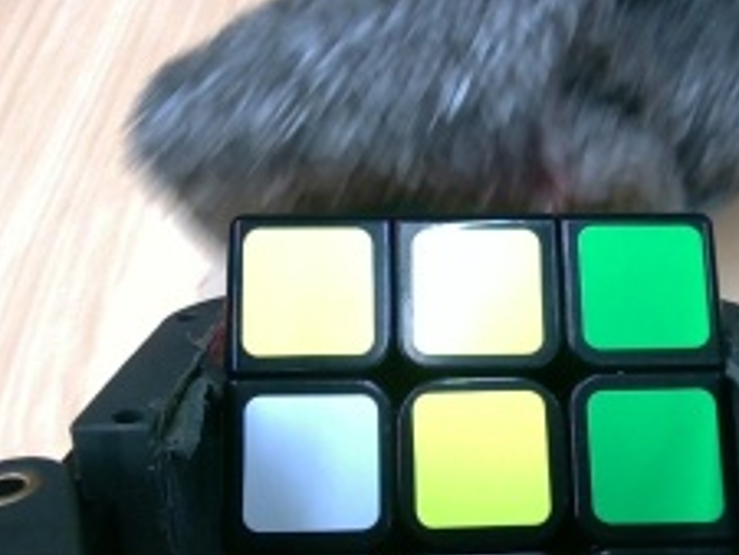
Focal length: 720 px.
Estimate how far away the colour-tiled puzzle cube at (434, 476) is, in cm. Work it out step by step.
True span ≈ 6.0 cm
Opposite edges: (228, 476), (734, 476)
Span in the image = 734 - 228 = 506 px
Distance = focal length · true span / span in the image = 720 · 6.0 / 506 = 8.5 cm
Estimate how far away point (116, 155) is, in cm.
23.0
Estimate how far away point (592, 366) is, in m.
0.087
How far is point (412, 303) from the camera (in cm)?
8.8
